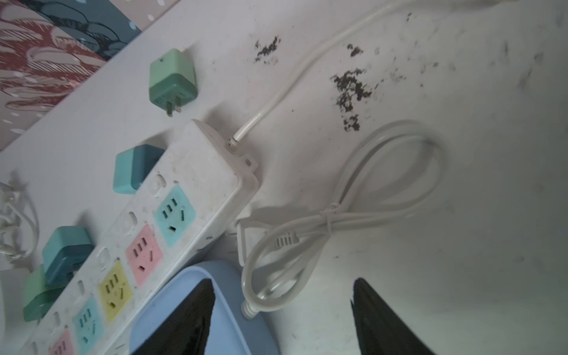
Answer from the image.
Q1. Rejecting the object shown higher in the frame, which of the power strip at (203,160) or the blue socket at (175,214) would be chosen?
A1. The blue socket

Q2. If every pixel's x is replaced by image width minus x, does the plug at (284,241) then sit to the right or left of the blue socket at (175,214)?
A2. Left

Q3. Which half, top or bottom, does the blue socket at (175,214) occupy after the frame is given a three-quarter turn clockwise?
A3. Bottom

